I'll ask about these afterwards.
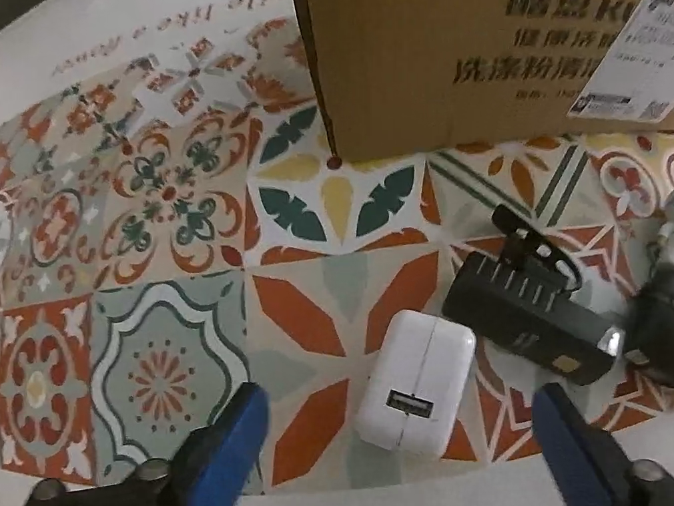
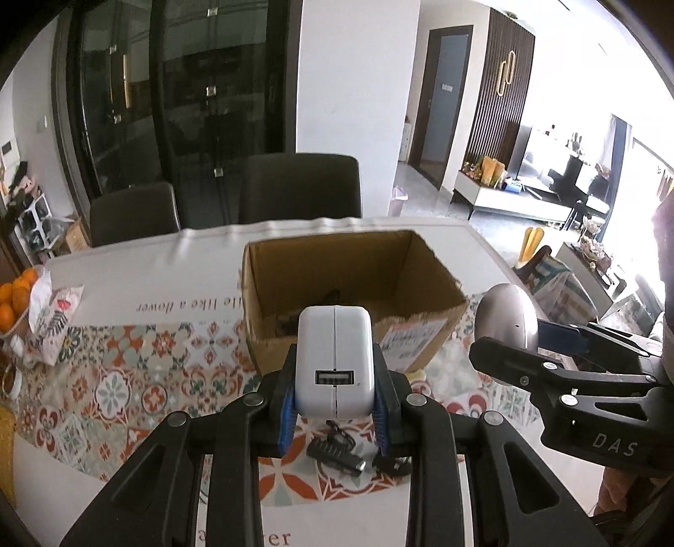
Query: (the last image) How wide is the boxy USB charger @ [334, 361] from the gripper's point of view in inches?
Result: 1.1 inches
